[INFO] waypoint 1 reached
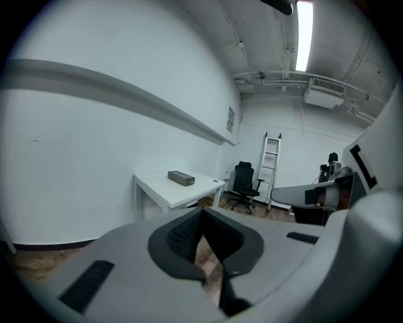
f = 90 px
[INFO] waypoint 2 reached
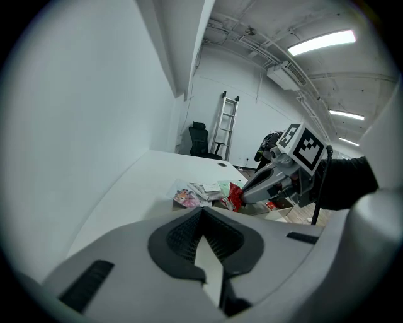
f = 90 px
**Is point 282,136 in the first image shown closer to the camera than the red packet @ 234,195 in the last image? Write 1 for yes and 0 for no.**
0

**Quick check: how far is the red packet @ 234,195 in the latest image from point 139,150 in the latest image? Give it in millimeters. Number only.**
499

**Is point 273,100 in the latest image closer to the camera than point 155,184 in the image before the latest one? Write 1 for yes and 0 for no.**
0

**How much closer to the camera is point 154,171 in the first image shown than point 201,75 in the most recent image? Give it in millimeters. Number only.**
778

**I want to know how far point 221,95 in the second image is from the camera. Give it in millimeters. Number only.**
2029

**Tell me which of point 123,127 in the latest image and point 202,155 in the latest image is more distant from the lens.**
point 202,155 in the latest image

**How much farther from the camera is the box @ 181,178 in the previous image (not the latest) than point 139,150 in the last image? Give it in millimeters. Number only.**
354

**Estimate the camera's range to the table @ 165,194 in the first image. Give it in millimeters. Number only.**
576

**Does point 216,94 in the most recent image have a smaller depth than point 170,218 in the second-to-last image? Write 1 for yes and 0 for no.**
0

